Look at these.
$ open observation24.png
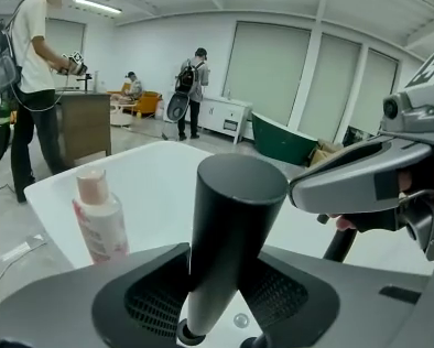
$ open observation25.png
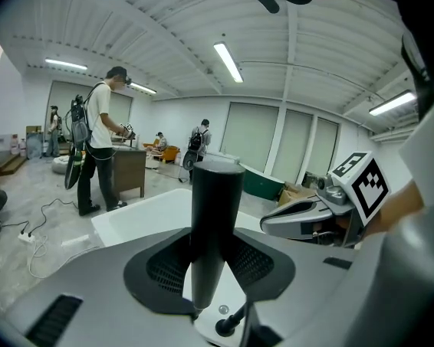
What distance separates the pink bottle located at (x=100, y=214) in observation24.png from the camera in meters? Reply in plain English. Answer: Somewhere near 0.15 meters.
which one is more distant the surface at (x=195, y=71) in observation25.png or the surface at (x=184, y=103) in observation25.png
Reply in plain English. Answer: The surface at (x=184, y=103) in observation25.png is deeper.
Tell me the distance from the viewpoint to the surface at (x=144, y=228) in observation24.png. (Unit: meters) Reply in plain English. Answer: Roughly 0.80 meters.
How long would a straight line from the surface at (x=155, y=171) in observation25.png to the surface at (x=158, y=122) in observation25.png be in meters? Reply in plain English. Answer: About 2.94 meters, straight-line.
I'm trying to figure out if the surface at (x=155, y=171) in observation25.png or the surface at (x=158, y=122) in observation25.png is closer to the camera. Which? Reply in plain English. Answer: Should be the surface at (x=155, y=171) in observation25.png.
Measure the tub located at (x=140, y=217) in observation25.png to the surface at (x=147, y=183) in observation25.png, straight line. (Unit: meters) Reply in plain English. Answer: approx 1.86 meters
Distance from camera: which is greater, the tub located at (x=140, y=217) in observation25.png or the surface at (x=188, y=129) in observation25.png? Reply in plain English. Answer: The surface at (x=188, y=129) in observation25.png, it's more distant.
